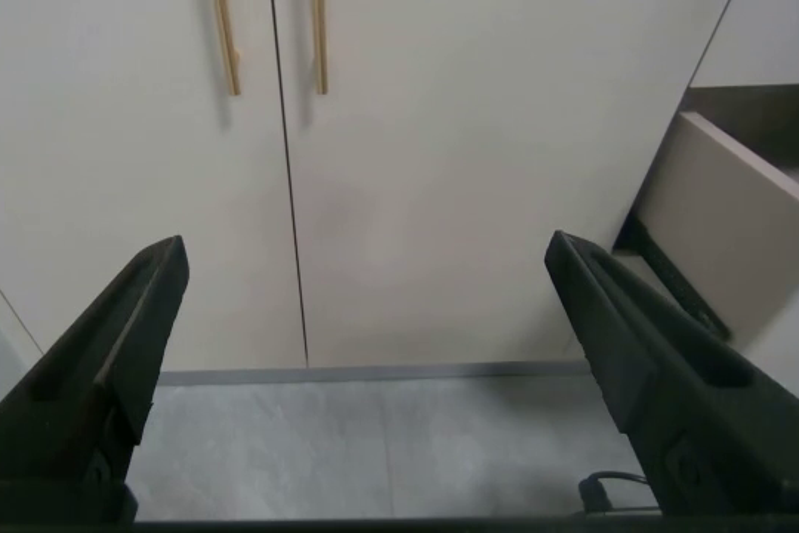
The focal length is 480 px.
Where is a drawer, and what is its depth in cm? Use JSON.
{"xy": [722, 206], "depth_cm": 45.8}
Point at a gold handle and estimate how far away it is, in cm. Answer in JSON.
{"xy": [225, 49], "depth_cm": 41.4}
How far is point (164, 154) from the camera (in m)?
0.51
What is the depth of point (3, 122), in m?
0.48
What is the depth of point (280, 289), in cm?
64.7
